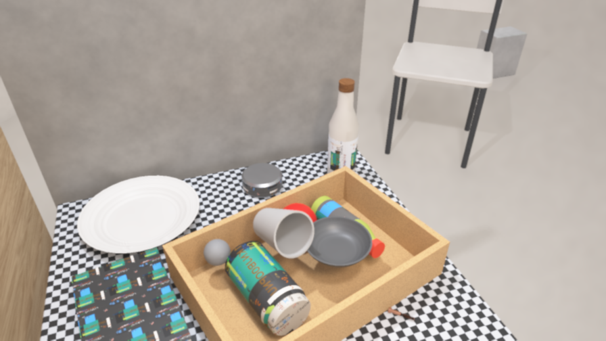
Find the distance between the jar at 267,287 and the camera. Reply in plain English. Its depth is about 0.64 m.
Find the distance between the cup at 288,231 and the camera. Reply in plain English. Around 0.74 m.
Is the plate at 138,214 less than 0.4 m away from where the picture was taken? No
How far away from the viewer does the surface at 216,321 sit? Reply in plain English. Close to 0.59 m.
